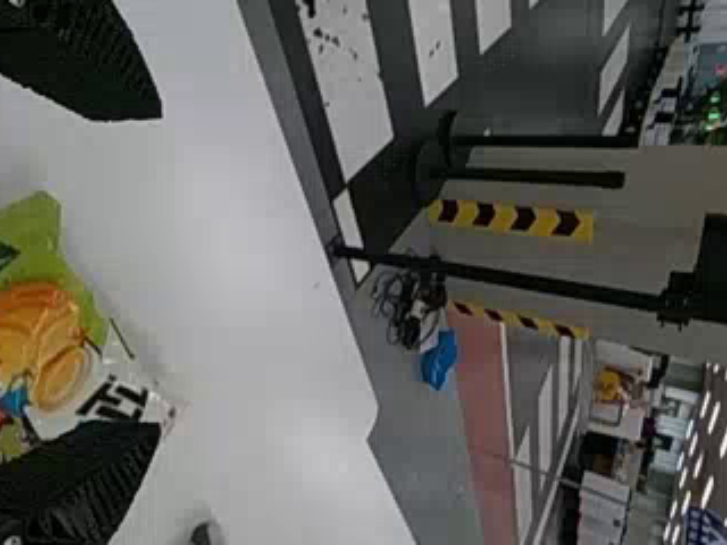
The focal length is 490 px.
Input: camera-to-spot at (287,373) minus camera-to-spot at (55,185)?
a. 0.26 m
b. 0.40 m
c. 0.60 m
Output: a
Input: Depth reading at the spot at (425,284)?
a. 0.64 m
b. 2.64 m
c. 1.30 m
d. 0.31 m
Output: b
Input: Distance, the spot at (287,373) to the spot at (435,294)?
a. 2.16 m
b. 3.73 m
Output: a
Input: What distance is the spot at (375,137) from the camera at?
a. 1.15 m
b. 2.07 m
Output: b
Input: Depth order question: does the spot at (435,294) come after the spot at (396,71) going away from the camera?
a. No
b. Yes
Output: b
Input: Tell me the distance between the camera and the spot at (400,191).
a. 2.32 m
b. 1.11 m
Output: a
